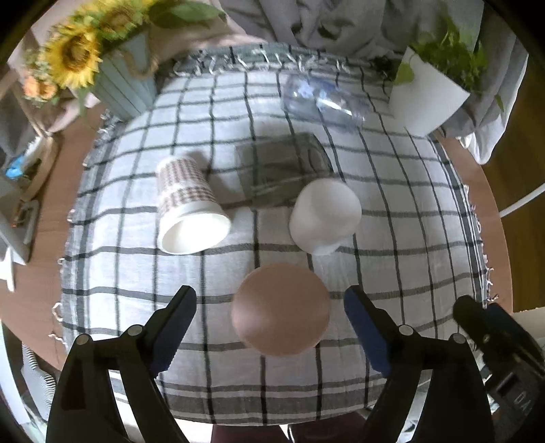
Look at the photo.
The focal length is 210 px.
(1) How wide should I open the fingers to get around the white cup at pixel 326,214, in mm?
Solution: 58
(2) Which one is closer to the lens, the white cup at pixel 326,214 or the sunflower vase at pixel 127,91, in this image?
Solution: white cup
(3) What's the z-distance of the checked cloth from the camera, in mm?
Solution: 234
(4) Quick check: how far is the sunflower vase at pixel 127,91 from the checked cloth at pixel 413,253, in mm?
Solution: 509
